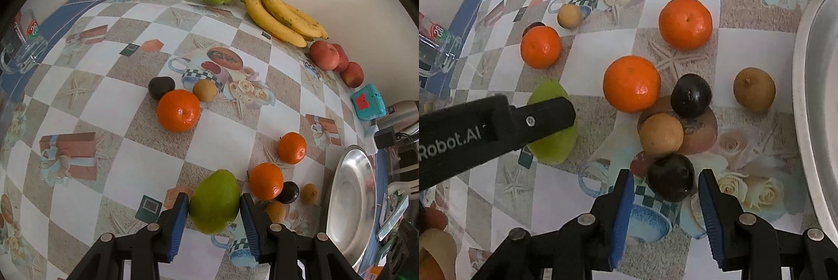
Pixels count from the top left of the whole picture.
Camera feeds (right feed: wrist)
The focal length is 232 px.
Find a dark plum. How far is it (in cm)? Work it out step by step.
Position in the image: (671, 177)
Endpoints: (649, 186), (694, 170)
Span in pixels = √((694 − 649)² + (186 − 170)²) = 48 px
True span ≈ 2.7 cm
Distance = focal length × true span / span in pixels = 232 × 2.7 / 48 = 13.1 cm
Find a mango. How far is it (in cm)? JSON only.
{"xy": [551, 148], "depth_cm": 13.2}
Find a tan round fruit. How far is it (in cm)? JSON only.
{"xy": [660, 133], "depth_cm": 13.0}
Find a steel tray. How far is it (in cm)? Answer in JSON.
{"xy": [809, 121], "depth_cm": 9.8}
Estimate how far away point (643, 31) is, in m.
0.179
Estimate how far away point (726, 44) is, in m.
0.156
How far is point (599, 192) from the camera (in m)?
0.151
